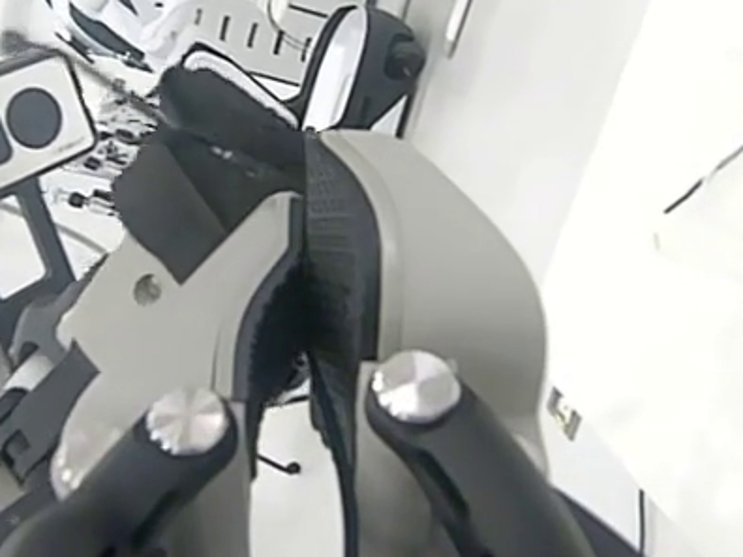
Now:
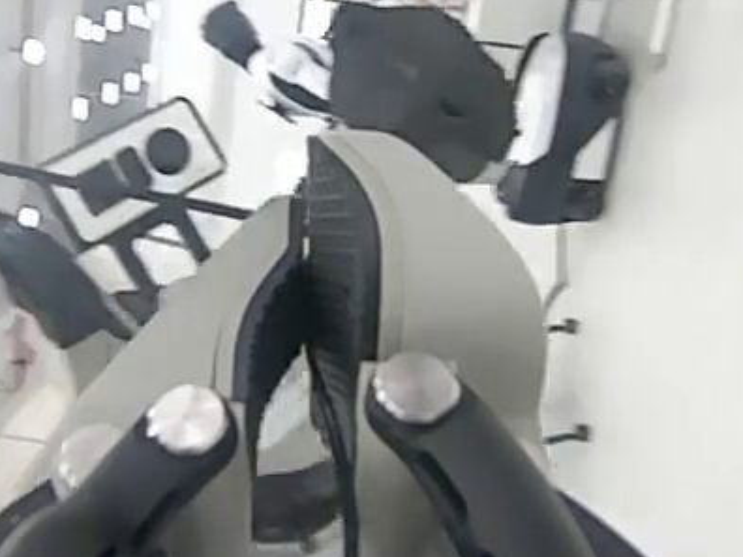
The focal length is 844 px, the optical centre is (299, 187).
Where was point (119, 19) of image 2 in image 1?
out of view
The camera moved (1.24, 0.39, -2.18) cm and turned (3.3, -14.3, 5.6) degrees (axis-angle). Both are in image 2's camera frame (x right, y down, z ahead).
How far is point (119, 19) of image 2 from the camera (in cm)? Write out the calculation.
Same point in image 1: out of view, so can't triangulate
Depth ≈ 767.7 cm
